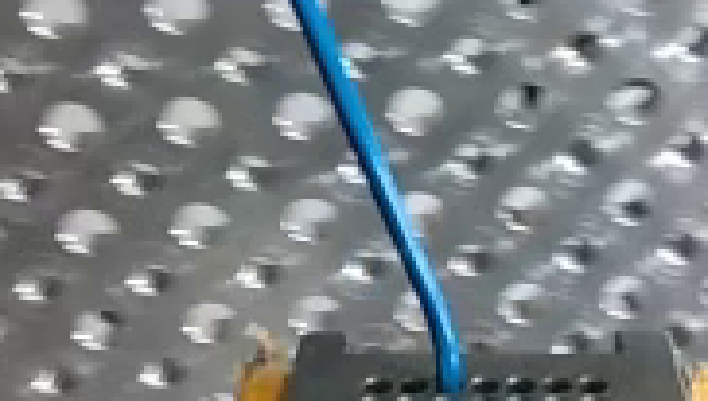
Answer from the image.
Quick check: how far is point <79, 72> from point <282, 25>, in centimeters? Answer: ~3.6 cm
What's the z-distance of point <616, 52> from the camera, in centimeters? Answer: ~20.5 cm
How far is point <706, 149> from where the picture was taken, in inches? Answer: ~8.3 in
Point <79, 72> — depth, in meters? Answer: ~0.207 m
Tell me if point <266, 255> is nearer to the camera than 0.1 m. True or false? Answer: false
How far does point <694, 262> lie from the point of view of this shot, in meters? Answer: ~0.220 m
